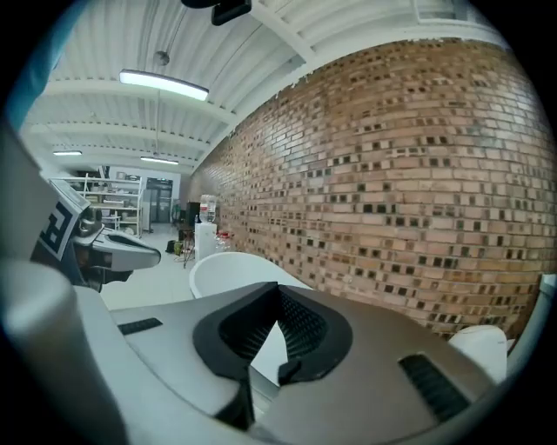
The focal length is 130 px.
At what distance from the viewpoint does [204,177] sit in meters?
3.091

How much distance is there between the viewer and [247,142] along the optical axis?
158.4 centimetres

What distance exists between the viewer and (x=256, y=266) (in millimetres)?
1163

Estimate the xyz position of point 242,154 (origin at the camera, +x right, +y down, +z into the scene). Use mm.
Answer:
(-460, -870, 1665)

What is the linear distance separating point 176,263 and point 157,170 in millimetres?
3914

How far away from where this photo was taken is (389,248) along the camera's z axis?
22.27 inches

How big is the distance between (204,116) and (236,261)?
2.801 m

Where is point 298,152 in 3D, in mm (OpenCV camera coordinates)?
(189, -538, 1007)

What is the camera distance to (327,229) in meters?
0.835

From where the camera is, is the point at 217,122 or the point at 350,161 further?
the point at 217,122

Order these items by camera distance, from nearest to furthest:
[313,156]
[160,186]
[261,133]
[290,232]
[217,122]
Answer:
[313,156]
[290,232]
[261,133]
[217,122]
[160,186]

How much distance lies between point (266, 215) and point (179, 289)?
1599mm

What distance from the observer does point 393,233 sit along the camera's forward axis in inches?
21.78

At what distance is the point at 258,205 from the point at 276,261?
0.602m

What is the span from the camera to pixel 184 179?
4.548 meters

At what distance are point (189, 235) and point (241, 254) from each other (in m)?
2.234

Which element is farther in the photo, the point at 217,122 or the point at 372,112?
the point at 217,122

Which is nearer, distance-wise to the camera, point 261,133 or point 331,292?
point 331,292

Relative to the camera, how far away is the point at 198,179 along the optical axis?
3514 mm

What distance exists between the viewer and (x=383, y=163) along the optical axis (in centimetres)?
58.5

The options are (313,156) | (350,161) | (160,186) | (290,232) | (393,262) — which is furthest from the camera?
(160,186)

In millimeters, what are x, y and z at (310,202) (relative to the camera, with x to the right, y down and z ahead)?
(250, -108, 936)

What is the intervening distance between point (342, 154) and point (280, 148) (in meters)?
0.612
